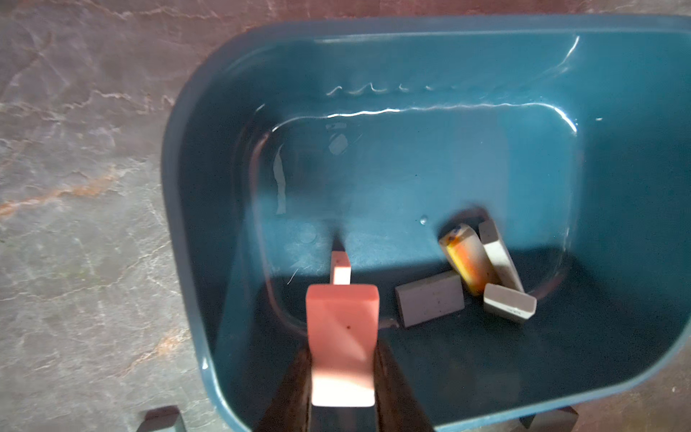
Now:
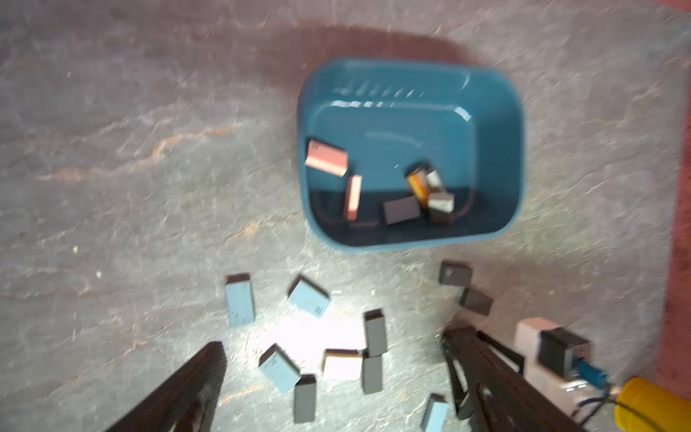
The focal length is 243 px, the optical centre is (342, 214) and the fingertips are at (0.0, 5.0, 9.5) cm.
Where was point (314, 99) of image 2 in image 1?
[247, 115]
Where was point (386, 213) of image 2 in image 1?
[403, 307]
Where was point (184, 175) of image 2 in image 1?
[38, 269]
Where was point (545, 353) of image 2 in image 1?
out of view
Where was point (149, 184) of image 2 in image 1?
out of view
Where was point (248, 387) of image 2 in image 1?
out of view
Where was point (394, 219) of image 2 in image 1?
[417, 318]
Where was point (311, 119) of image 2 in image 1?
[252, 152]
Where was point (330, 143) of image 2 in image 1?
[297, 189]
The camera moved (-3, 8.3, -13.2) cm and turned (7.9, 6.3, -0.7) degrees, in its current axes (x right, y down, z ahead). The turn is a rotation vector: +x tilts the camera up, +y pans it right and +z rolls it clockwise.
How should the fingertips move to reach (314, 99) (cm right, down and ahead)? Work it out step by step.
Match in image 1: (247, 115)
Lens distortion: small
With the camera's turn undone = (247, 115) rotated by (-7.9, -6.3, 0.7) degrees = (221, 147)
Disparity in x = 221 - 314 = -93 px
Pixels from centre = 221 - 342 = -121 px
Depth = (focal length × move right - pixels from centre × move ahead) / disparity = (243 × (-3) - (-121) × (-13.2)) / (-93) = (-729 - 1597.2) / (-93) = -2326.2 / (-93) = 25.0 cm
Right of the camera ≈ -3.0 cm
Down from the camera ≈ -11.1 cm
Offset = (right, down, depth) - fingertips = (-3.0, -11.1, 25.0) - (0.0, 5.0, 9.5) = (-3.0, -16.1, 15.5) cm
Between the fingers? no
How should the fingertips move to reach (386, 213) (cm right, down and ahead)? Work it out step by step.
Match in image 1: (403, 307)
Lens distortion: small
With the camera's turn undone = (403, 307) rotated by (-7.9, -6.3, 0.7) degrees = (377, 346)
Disparity in y = 346 - 213 = 133 px
Pixels from centre = 346 - 214 = 132 px
Depth = (focal length × move down - pixels from centre × move ahead) / disparity = (243 × 8.3 - 132 × (-13.2)) / 133 = (2016.9 - (-1742.4)) / 133 = 3759.3 / 133 = 28.3 cm
Right of the camera = (x - centre x) × depth / focal length = (386 - 342) × 28.3 / 243 = 5.1 cm
Down from the camera = (y - centre y) × depth / focal length = (213 - 214) × 28.3 / 243 = -0.1 cm
Offset = (right, down, depth) - fingertips = (5.1, -0.1, 28.3) - (0.0, 5.0, 9.5) = (5.1, -5.1, 18.8) cm
Between the fingers? no
